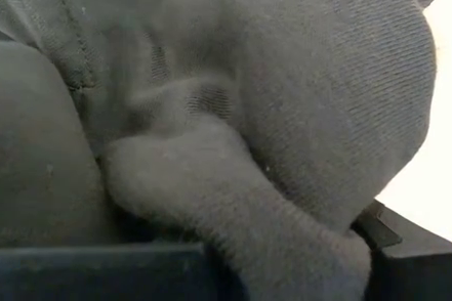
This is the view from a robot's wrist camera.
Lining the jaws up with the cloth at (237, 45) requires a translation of one inch to the left and two inches up.
